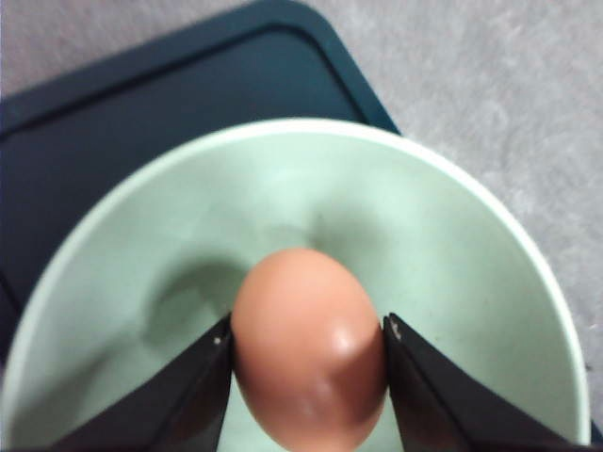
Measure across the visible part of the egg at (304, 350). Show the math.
Real size: about 4.0 cm
Edge pixels: (235, 355), (383, 346)
Size in the image = sqrt((383 - 235)^2 + (355 - 346)^2) = 148 px
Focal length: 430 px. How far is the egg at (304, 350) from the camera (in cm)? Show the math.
Distance from the camera = focal length * real size / size in the image = 430 * 4.0 / 148 = 11.6 cm
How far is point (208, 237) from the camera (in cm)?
13.6
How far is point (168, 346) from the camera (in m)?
0.14
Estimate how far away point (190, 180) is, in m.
0.11
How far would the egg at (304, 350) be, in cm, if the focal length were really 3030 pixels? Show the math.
Distance from the camera = focal length * real size / size in the image = 3030 * 4.0 / 148 = 81.9 cm
